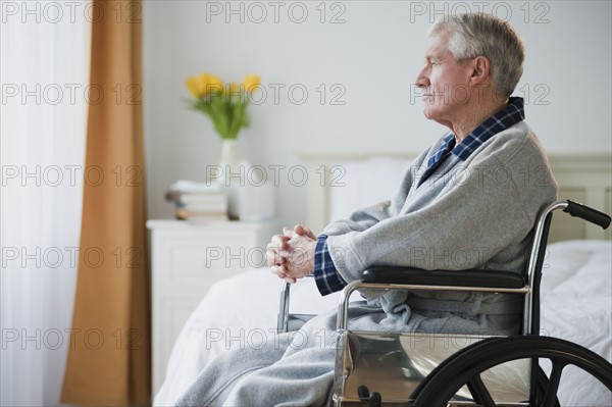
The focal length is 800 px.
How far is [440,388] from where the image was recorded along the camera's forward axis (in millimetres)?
1324

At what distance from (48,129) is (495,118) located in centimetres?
179

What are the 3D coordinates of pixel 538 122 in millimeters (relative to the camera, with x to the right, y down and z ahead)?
(992, -344, 3426)

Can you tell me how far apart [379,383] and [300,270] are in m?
0.31

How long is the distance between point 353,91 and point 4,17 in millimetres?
1594

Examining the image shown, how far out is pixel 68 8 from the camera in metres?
2.98

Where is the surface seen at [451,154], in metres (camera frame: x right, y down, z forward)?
(0.30, -0.10, 1.65)

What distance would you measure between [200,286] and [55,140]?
827mm

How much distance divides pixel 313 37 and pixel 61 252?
1.47 meters

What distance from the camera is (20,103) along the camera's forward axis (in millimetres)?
2607

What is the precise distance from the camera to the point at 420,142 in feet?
11.6

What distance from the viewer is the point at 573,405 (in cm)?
178

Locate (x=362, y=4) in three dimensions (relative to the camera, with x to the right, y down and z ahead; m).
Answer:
(0.25, -0.88, 3.56)

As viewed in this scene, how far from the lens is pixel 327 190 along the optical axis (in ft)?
11.7

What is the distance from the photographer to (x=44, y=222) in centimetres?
284

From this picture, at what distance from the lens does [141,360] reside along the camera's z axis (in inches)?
135

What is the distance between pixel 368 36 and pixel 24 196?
1.68 meters

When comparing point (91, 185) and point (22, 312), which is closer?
point (22, 312)

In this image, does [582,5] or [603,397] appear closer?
[603,397]

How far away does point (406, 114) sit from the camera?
3557 mm

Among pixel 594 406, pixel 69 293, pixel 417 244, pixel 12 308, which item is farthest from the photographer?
pixel 69 293

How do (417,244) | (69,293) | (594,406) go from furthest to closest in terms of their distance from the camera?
(69,293)
(594,406)
(417,244)
